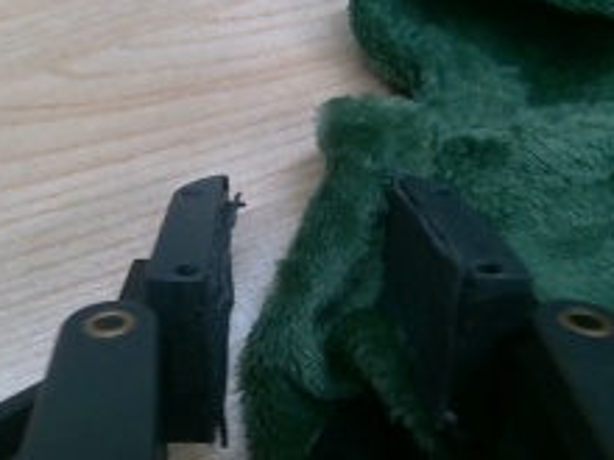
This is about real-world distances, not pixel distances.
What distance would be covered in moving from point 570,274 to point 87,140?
90 mm

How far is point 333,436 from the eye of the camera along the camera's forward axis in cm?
8.0

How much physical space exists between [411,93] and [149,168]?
5.5 cm

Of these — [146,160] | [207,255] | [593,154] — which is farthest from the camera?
[146,160]

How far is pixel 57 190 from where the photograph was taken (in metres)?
0.11

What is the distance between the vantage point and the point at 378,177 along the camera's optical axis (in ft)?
0.29

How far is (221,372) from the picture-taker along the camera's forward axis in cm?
8.2

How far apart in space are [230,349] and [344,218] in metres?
0.03

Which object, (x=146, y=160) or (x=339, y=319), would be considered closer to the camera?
(x=339, y=319)

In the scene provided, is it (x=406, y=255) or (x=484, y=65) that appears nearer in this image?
(x=406, y=255)

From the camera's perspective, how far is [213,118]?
4.95 inches

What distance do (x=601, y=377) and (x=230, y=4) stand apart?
0.11 metres

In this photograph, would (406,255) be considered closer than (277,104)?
Yes

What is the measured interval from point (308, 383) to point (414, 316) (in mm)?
17

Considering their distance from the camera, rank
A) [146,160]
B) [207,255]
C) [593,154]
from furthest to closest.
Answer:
1. [146,160]
2. [593,154]
3. [207,255]

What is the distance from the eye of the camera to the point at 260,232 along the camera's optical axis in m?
0.12

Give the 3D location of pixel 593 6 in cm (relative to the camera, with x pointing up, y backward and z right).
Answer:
(4.4, -12.1, 5.6)

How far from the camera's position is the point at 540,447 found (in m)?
0.07

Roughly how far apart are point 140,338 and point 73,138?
6.8 centimetres

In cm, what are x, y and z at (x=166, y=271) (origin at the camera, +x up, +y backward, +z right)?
(-0.5, -7.2, -1.7)

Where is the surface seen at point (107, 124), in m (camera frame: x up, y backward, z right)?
(0.022, -0.121, -0.041)

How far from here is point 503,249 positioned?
7.6 cm

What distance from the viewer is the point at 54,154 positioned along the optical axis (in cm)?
11.6
